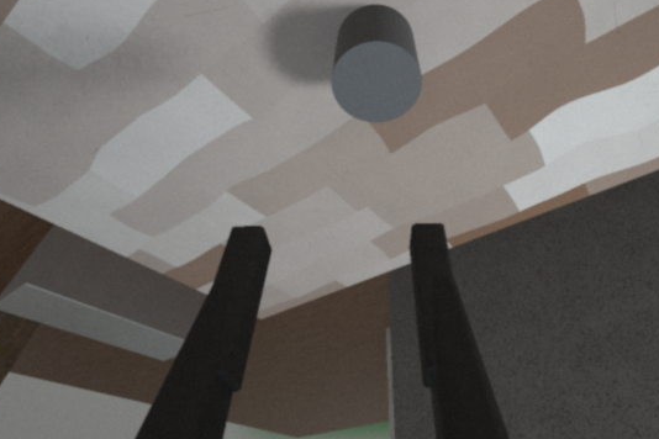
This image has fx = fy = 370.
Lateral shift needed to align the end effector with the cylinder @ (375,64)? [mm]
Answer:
12 to the right
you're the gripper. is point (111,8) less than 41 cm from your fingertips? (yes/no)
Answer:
yes
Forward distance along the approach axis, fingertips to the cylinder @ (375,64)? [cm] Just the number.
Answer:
8.7
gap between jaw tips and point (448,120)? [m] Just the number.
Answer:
0.152
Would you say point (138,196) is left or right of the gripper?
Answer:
left
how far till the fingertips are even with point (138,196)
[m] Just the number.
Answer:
0.132
